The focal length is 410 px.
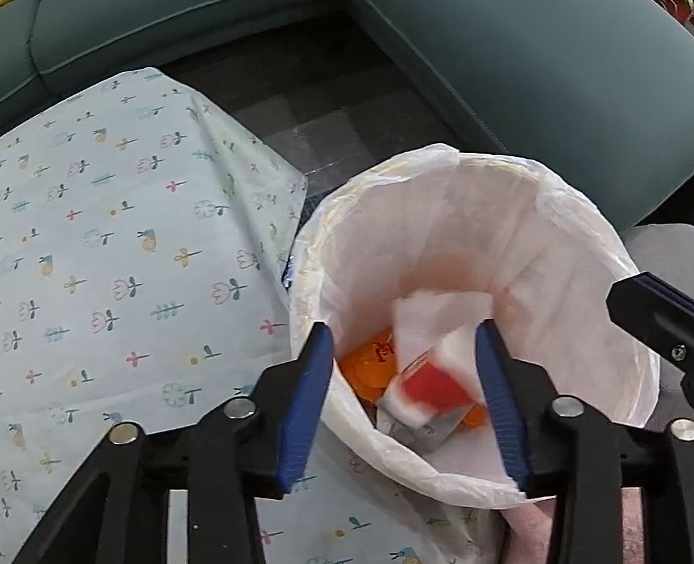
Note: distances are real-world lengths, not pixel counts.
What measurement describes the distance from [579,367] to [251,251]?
28.8 cm

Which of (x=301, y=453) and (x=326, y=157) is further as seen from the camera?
(x=326, y=157)

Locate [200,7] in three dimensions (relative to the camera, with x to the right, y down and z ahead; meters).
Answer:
(-0.302, -0.502, 0.614)

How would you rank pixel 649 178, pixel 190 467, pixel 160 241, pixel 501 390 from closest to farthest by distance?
pixel 190 467
pixel 501 390
pixel 160 241
pixel 649 178

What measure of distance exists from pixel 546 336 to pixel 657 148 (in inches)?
14.02

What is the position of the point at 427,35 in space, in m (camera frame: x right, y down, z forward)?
(0.120, -0.392, 0.558)

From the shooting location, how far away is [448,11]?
52.1 cm

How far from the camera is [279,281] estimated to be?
290 mm

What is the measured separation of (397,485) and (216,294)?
16.8 cm

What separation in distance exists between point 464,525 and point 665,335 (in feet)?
0.87

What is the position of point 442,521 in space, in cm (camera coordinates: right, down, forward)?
(6.9, 19.9, 28.7)

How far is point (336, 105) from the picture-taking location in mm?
922

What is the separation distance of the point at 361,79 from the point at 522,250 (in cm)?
80.3

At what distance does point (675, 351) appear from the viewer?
9.6 centimetres

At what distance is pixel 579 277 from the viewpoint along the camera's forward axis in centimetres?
30.1

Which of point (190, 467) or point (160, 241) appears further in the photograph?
point (160, 241)

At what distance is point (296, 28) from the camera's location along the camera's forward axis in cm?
102.1

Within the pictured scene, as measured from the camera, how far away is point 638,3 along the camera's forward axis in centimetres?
55.9

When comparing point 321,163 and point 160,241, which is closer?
point 160,241

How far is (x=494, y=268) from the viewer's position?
15.03 inches

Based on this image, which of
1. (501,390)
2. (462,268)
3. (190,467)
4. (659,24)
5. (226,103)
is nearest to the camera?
(190,467)

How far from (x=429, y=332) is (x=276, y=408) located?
1.082ft

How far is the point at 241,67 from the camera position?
95.3cm
